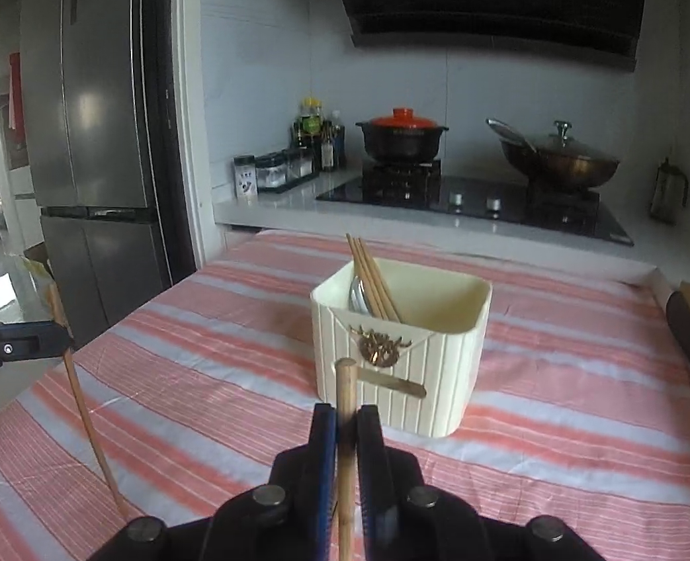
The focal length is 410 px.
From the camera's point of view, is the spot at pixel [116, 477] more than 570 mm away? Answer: No.
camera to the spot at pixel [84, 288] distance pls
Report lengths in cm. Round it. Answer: 133 cm.
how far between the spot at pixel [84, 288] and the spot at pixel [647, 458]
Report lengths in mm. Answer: 1671 mm.
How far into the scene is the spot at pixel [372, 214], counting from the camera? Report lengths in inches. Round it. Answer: 33 in.
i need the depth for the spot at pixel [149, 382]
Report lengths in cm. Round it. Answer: 45 cm.
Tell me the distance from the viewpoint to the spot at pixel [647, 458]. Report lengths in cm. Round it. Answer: 30 cm.
